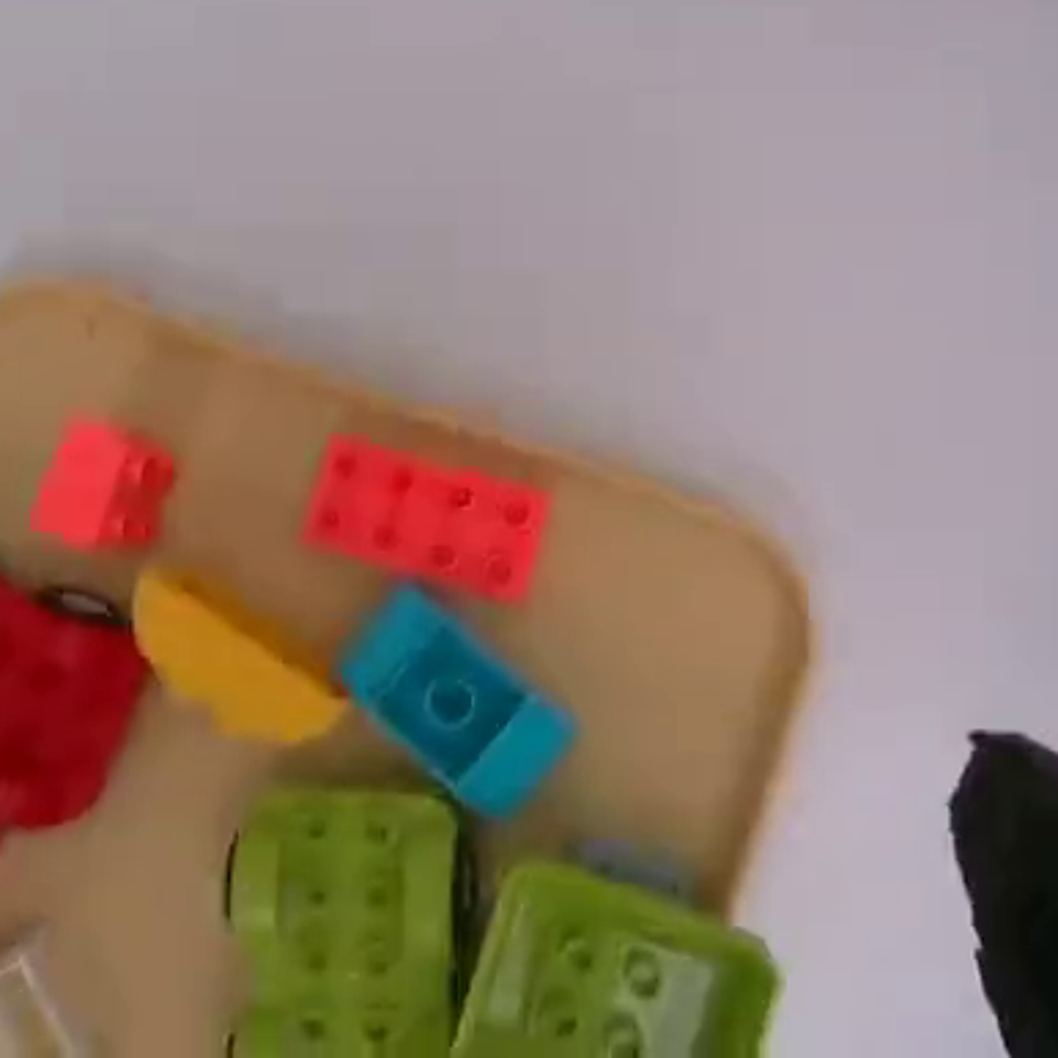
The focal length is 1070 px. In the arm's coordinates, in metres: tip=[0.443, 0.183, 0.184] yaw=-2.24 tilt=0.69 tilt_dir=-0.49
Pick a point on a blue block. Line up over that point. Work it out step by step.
Blue block: pixel (459, 703)
Where the gripper would land: (547, 702)
Gap right in the image: about -0.023 m
Gap up in the image: about 0.001 m
Image right, in the arm's axes = (cos(yaw), sin(yaw)) = (cos(-2.24), sin(-2.24)) = (-0.620, -0.784)
Image up, in the arm's axes = (-sin(yaw), cos(yaw)) = (0.784, -0.620)
Move = gap right * image right + gap up * image up = -0.023 * (-0.620, -0.784) + 0.001 * (0.784, -0.620) = (0.015, 0.017) m
Target = tip + move = (0.443, 0.183) + (0.015, 0.017) = (0.458, 0.200) m
Length of the move = sqrt(0.015^2 + 0.017^2) = 0.023 m
Already lined up (within 0.02 m)? 0.023 >= 0.02, so no
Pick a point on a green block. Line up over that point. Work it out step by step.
Green block: pixel (618, 977)
Where the gripper would land: (547, 702)
Gap right in the image: about 0.015 m
Gap up in the image: about -0.063 m
Image right, in the arm's axes = (cos(yaw), sin(yaw)) = (cos(-2.24), sin(-2.24)) = (-0.620, -0.784)
Image up, in the arm's axes = (-sin(yaw), cos(yaw)) = (0.784, -0.620)
Move = gap right * image right + gap up * image up = 0.015 * (-0.620, -0.784) + (-0.063) * (0.784, -0.620) = (-0.059, 0.027) m
Target = tip + move = (0.443, 0.183) + (-0.059, 0.027) = (0.384, 0.210) m
Length of the move = sqrt((-0.059)^2 + 0.027^2) = 0.065 m
Already lined up (within 0.02 m)? 0.065 >= 0.02, so no
